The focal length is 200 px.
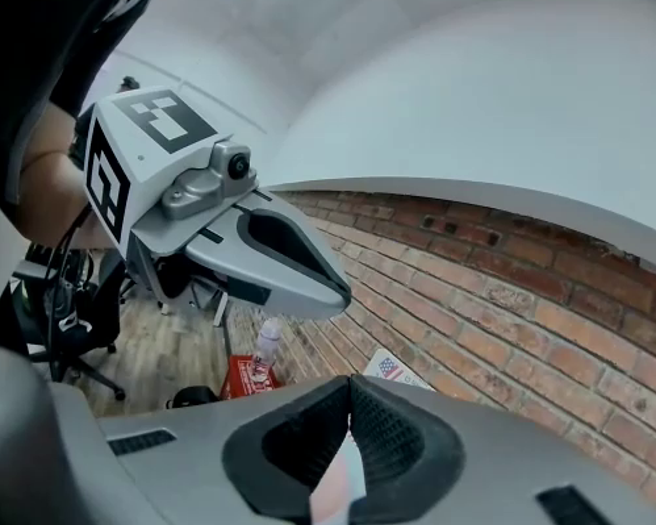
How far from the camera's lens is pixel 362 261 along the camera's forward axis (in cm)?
80.4

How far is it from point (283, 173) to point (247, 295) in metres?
1.882

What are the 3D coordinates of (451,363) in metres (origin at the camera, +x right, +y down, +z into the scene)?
(0.306, 0.253, 0.406)

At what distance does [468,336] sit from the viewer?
401 millimetres

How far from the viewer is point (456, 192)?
47.7 centimetres

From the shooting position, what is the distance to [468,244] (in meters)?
0.486

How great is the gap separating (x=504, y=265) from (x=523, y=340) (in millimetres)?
191

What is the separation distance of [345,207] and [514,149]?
81.6cm

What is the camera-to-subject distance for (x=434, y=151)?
1.676 ft

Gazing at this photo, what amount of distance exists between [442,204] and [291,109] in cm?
323.3

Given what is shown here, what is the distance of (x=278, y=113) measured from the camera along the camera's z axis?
267.0 centimetres

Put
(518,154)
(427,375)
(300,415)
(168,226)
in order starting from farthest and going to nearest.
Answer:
(427,375) → (518,154) → (168,226) → (300,415)

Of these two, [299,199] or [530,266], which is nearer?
[530,266]

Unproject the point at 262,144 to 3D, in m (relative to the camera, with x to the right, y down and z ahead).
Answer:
(-0.993, -1.749, 2.685)

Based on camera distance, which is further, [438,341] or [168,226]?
[438,341]

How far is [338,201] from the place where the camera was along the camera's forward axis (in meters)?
1.136

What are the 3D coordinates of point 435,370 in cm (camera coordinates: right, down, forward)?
(27.6, 28.0, 42.9)

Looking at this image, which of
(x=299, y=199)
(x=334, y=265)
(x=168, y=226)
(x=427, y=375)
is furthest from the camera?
(x=299, y=199)

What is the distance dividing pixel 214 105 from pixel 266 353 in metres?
3.264

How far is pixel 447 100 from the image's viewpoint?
533mm

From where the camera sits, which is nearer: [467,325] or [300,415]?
[300,415]

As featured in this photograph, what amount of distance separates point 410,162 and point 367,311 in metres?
0.527

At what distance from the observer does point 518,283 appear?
35.0cm
